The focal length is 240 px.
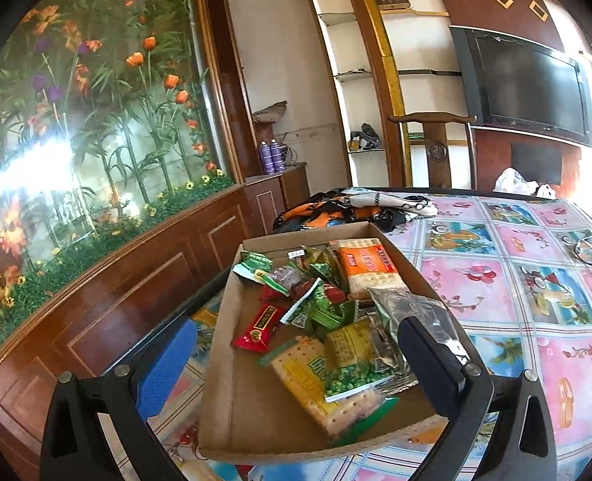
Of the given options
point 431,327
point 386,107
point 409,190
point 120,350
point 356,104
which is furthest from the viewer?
point 356,104

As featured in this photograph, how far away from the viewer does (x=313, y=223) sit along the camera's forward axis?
47.5cm

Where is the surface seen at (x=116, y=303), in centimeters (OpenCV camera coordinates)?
(-69.6, 23.4, 70.6)

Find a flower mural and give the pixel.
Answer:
(85, 115)

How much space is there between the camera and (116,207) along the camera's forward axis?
0.77m

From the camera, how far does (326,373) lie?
0.502 ft

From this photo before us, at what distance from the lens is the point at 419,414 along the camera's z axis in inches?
4.88

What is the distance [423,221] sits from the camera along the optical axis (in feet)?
1.39

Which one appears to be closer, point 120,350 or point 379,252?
point 379,252

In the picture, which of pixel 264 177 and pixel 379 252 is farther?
pixel 264 177

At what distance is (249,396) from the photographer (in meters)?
0.17

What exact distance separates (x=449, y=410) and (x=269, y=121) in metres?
1.72

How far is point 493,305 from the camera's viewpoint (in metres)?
0.19

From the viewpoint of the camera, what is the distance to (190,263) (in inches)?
41.65

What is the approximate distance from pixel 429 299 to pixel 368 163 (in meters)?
1.48

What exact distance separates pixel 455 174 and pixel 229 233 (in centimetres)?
150.9

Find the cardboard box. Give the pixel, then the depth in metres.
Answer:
(236, 413), 0.155 metres

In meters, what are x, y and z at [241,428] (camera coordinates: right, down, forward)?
(-0.044, 0.148, 0.142)

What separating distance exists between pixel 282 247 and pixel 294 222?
163mm
